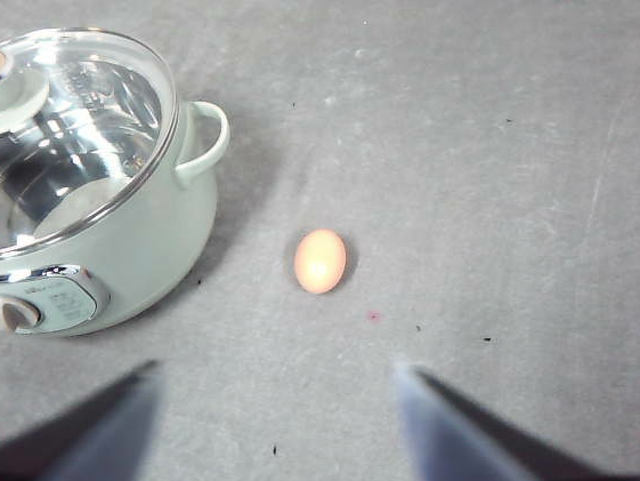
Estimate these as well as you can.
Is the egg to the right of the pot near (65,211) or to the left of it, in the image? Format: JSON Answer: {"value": "right"}
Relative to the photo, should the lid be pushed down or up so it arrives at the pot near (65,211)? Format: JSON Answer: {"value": "down"}
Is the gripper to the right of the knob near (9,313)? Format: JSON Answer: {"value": true}
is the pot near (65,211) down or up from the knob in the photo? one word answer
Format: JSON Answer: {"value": "up"}
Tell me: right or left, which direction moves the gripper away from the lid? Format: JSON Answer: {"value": "right"}
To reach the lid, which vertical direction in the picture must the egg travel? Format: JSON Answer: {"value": "up"}
